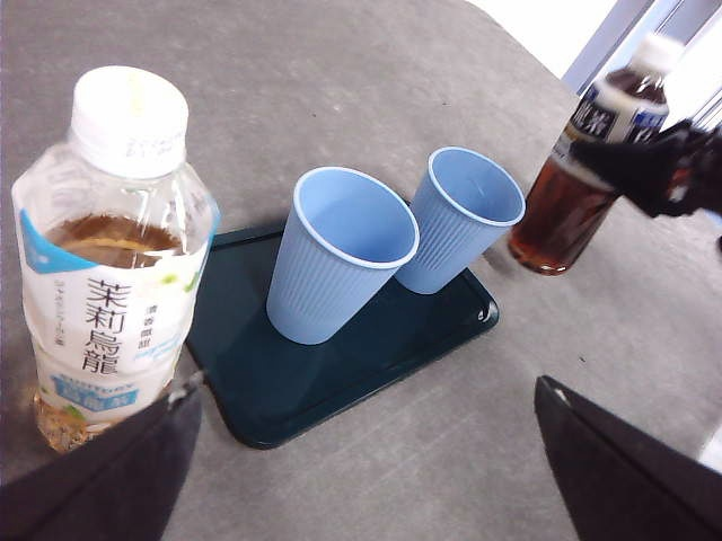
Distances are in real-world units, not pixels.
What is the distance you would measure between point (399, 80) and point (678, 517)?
2.298 ft

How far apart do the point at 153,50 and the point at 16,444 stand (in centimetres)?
40.8

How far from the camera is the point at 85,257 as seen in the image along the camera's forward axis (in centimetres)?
15.6

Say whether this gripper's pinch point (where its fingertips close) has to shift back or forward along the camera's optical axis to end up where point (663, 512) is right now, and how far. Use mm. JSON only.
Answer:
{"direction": "back", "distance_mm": 47}

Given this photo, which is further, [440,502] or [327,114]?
[327,114]

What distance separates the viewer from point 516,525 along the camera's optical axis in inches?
13.95

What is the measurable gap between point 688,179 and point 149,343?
374 mm

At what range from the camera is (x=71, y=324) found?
18.0 centimetres

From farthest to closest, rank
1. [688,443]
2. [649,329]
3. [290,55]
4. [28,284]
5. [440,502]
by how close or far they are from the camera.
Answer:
[290,55], [649,329], [688,443], [440,502], [28,284]

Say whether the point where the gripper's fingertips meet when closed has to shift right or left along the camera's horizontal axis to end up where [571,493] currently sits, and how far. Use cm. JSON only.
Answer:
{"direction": "right", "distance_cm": 4.0}

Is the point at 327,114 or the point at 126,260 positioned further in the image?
the point at 327,114

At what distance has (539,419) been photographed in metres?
0.119

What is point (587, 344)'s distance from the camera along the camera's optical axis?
20.14 inches

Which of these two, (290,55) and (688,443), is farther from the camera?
(290,55)

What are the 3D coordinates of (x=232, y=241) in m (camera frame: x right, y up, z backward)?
(-0.106, 0.023, -0.400)

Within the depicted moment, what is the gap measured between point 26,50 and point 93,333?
39.5 cm

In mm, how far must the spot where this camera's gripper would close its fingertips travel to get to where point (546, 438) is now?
40

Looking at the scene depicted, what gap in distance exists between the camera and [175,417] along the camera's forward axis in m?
0.108

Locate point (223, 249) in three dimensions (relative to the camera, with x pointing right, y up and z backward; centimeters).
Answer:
(-11.3, 1.7, -39.7)

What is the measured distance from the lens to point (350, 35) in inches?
28.77

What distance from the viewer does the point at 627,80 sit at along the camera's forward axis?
15.67 inches

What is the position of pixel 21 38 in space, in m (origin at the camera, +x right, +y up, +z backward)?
(-0.308, 0.207, -0.452)

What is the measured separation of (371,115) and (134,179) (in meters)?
0.496

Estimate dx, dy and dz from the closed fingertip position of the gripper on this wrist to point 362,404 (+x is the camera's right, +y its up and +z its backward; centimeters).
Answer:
(-0.6, -6.5, -24.1)

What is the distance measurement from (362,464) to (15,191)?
0.838 ft

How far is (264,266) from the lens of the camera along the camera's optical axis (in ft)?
1.318

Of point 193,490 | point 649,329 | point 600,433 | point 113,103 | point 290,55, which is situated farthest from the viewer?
point 290,55
